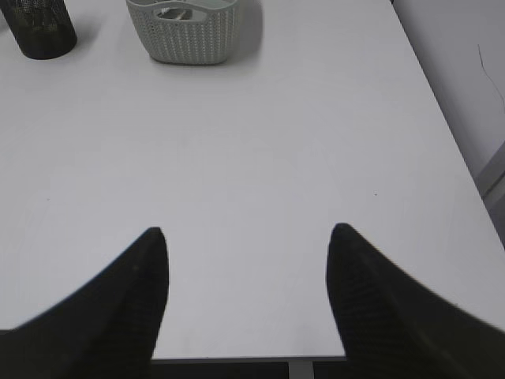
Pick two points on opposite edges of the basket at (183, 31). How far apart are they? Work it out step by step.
True size ≈ 12.7 cm
Edges: (136, 32), (237, 32)
Size in the image = 237 - 136 = 101 px
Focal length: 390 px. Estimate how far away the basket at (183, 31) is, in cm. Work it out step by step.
Depth = focal length · true size / size in the image = 390 · 12.7 / 101 = 49.0 cm
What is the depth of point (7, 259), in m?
0.35
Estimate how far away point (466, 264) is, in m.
0.36
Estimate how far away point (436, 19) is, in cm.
56.7
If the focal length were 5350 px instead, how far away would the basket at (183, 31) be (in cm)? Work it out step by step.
Depth = focal length · true size / size in the image = 5350 · 12.7 / 101 = 672.7 cm
